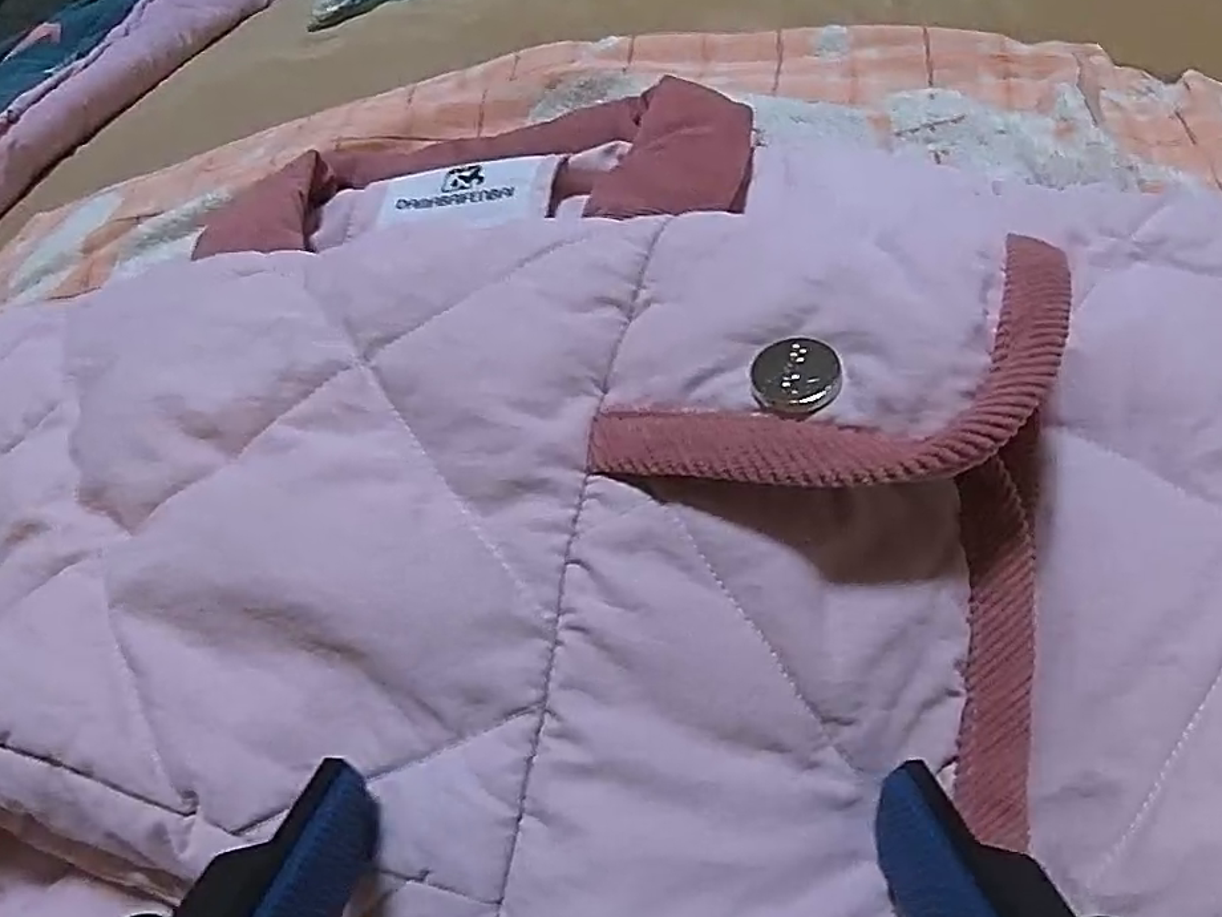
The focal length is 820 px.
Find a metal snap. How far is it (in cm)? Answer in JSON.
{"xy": [797, 375], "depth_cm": 12.0}
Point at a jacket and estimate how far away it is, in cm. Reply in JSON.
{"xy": [392, 545], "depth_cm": 12.5}
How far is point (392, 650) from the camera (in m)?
0.119
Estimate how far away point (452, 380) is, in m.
0.140
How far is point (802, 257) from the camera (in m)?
0.134
